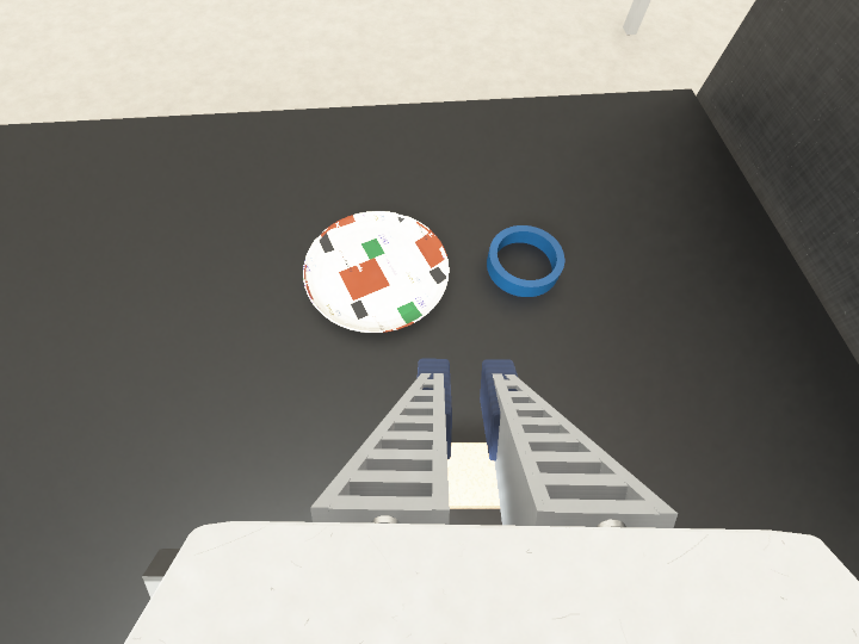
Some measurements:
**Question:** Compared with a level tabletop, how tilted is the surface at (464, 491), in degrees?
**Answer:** 0°

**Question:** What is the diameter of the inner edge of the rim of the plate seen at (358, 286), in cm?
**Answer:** 17.9 centimeters

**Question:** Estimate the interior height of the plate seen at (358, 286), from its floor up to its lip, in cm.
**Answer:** 1.3 centimeters

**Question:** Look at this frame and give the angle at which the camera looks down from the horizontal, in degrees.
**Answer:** 63°

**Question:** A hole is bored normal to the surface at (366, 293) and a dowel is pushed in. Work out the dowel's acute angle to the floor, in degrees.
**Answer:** 90°

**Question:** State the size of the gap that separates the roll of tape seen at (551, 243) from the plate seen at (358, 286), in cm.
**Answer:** 5.2 centimeters

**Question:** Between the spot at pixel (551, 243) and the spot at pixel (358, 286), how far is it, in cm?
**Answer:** 25.3 centimeters

